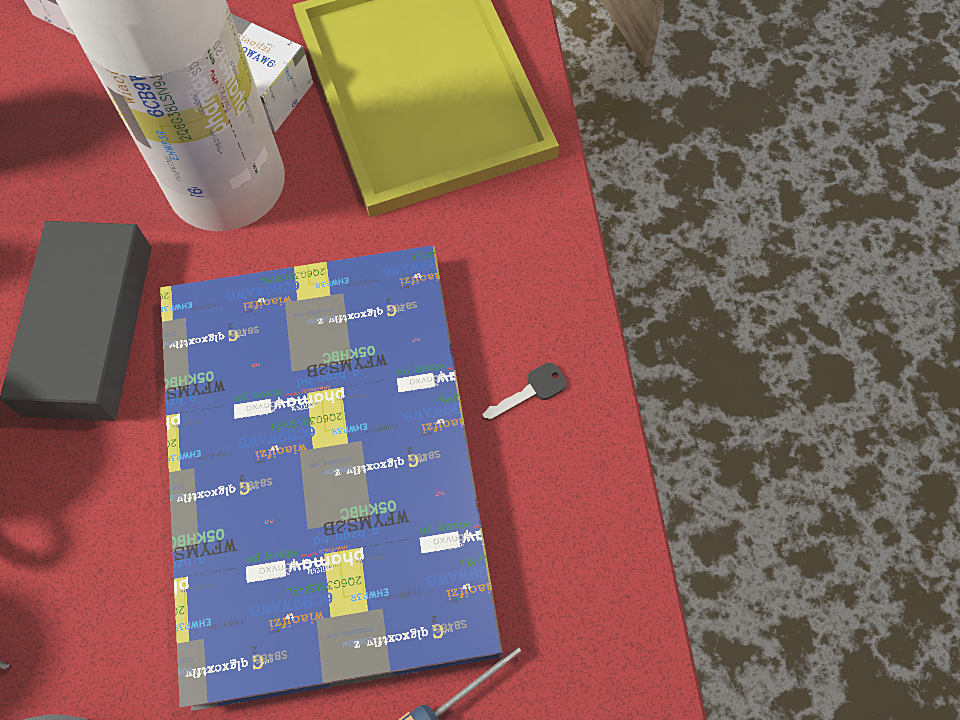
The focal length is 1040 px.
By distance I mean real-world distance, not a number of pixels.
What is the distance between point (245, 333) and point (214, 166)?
9.6cm

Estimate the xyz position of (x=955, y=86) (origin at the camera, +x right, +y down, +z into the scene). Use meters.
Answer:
(0.793, -0.456, 1.728)

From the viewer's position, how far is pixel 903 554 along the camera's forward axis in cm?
142.4

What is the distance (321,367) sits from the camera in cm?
58.6

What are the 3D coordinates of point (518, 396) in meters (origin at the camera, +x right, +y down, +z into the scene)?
(0.022, 0.021, 0.596)

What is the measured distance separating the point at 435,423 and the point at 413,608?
101 mm

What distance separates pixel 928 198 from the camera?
5.396 feet

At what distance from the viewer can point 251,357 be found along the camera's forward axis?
0.590 metres

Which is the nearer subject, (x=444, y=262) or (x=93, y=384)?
(x=93, y=384)

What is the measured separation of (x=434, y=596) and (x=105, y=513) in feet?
0.635

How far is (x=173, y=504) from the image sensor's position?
0.557 metres

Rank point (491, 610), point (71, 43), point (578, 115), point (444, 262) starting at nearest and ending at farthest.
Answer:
point (491, 610) → point (444, 262) → point (71, 43) → point (578, 115)

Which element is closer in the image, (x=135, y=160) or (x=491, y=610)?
(x=491, y=610)

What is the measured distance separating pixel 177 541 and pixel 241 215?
0.674ft

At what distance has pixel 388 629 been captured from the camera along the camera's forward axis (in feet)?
1.732

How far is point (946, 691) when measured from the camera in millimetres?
1352

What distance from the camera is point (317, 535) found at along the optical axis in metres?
0.548
